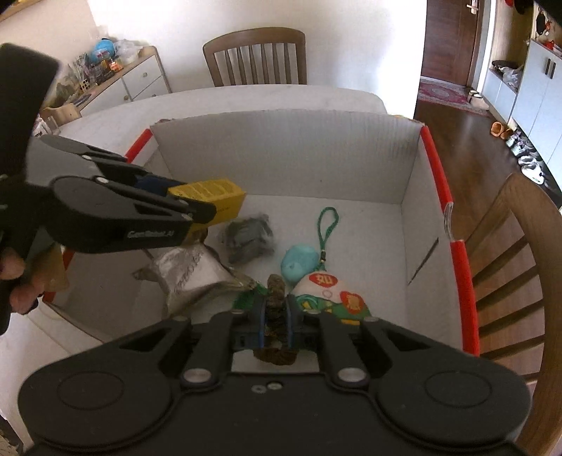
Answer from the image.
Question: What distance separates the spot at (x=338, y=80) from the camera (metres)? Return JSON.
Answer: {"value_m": 1.034}

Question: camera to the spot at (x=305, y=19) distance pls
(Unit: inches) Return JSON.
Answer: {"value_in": 31.9}

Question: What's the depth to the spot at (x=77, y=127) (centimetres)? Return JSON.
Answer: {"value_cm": 62.0}

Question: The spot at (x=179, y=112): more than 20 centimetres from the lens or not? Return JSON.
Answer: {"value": true}

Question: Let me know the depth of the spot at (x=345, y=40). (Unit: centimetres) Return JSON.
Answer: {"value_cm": 86.0}

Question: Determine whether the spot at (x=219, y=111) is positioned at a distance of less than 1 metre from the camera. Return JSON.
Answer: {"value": true}

